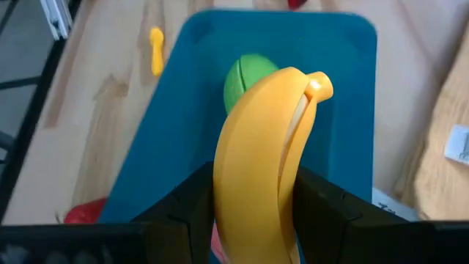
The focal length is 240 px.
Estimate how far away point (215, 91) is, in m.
0.220
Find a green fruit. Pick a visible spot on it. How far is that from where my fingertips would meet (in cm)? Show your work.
Where the fingertips would meet: pixel (256, 171), depth ≈ 10.9 cm
Green fruit: pixel (253, 67), depth ≈ 16.6 cm
Ahead = object depth − fingertip depth = 16.6 − 10.9 = 5.7 cm
Right of the fingertips ≈ 0.3 cm
Down from the fingertips ≈ -6.3 cm
Total distance = √(ahead² + right² + down²) = √(5.7² + 0.3² + (-6.3)²) = 8.5 cm
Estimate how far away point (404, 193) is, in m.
0.153
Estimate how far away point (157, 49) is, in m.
0.246
